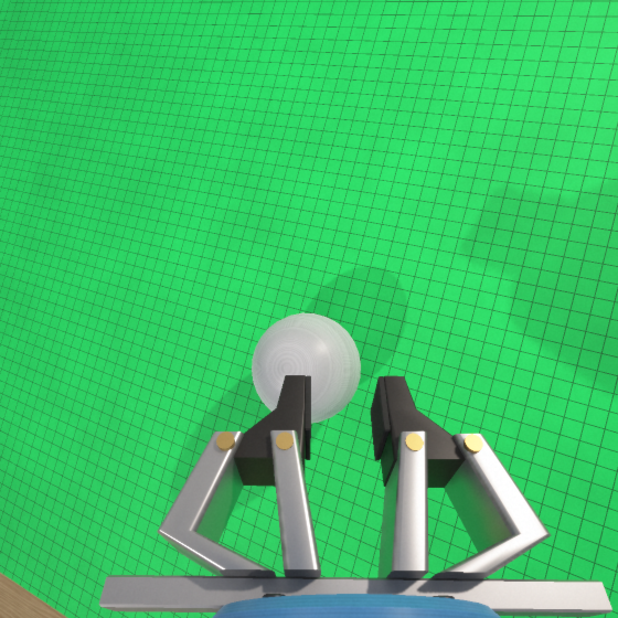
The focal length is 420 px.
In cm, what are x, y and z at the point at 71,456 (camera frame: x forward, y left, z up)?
(29.4, 16.8, -10.4)

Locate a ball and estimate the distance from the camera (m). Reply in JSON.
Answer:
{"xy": [309, 357], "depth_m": 0.191}

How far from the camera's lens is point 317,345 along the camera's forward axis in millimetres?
194

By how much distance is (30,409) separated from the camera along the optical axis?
0.311 m

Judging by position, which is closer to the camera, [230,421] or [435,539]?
[435,539]

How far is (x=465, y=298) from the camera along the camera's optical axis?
22.5 centimetres

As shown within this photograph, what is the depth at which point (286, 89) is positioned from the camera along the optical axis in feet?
0.902

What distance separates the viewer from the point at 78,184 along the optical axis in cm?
32.2

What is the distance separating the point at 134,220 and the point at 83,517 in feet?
0.685

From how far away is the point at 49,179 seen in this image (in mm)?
333

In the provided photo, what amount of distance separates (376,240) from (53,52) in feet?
1.069

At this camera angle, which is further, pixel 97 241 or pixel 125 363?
pixel 97 241

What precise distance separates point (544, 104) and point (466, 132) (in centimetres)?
4.1

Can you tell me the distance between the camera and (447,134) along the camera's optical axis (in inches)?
9.39

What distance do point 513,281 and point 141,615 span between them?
29.9 centimetres

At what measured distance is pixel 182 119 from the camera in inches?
11.76

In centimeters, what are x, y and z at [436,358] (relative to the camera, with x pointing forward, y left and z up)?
(22.6, -6.9, -2.7)

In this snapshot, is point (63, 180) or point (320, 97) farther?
point (63, 180)
